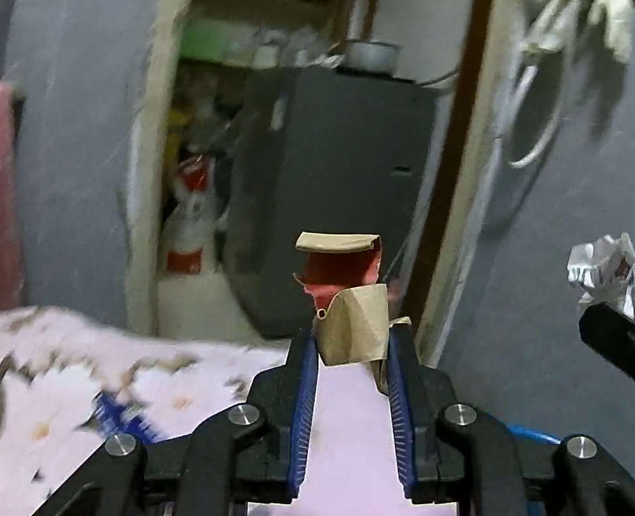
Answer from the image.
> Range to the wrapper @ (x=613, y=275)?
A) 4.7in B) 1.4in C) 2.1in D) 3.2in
A
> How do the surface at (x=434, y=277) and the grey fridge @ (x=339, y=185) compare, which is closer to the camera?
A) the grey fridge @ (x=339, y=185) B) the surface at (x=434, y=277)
B
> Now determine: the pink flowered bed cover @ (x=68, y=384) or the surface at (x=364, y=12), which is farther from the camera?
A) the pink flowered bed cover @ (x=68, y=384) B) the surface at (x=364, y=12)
B
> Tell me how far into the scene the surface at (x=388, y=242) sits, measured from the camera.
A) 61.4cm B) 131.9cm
B
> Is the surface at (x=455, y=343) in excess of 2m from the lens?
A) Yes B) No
B
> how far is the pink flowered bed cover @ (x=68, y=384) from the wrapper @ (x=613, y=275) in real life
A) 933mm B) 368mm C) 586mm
B
